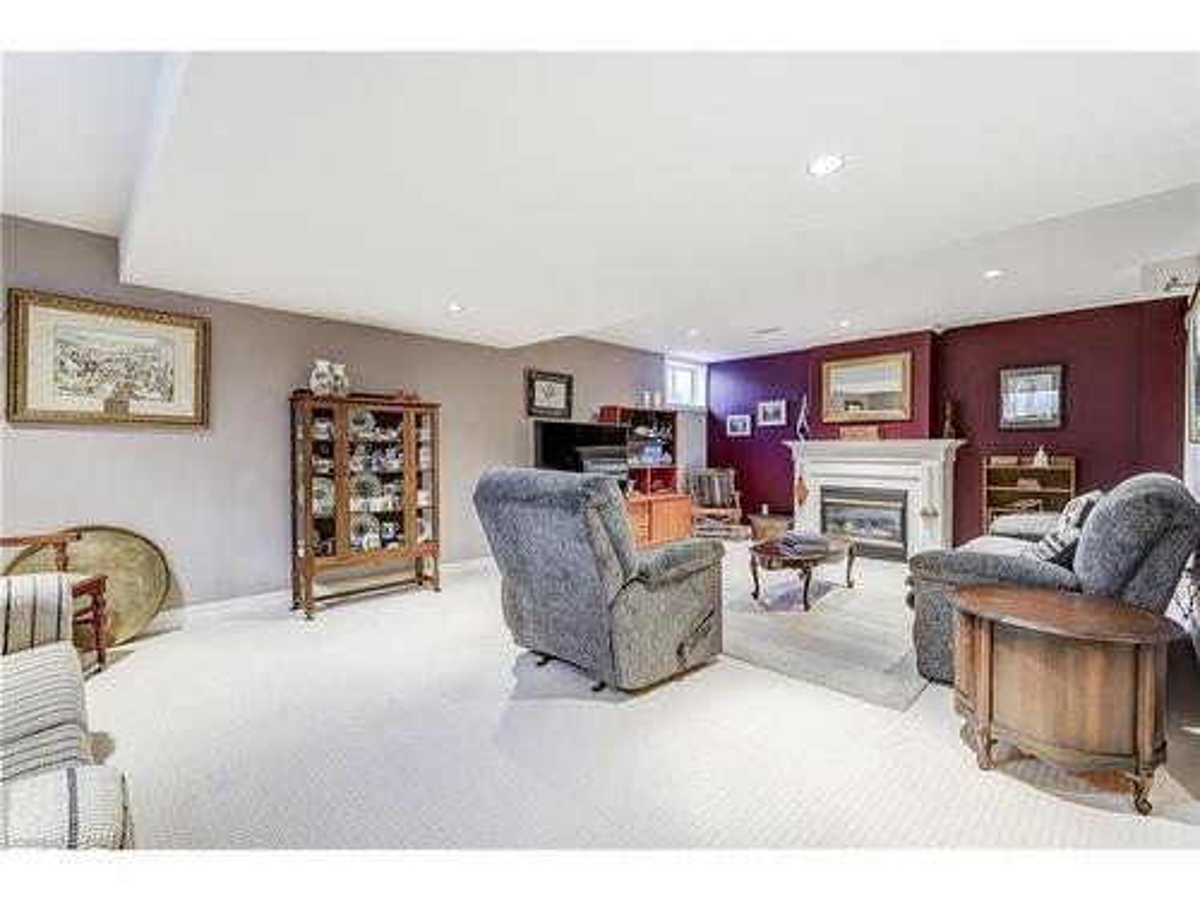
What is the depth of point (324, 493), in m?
3.778
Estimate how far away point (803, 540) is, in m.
3.877
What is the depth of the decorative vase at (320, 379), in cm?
379.7
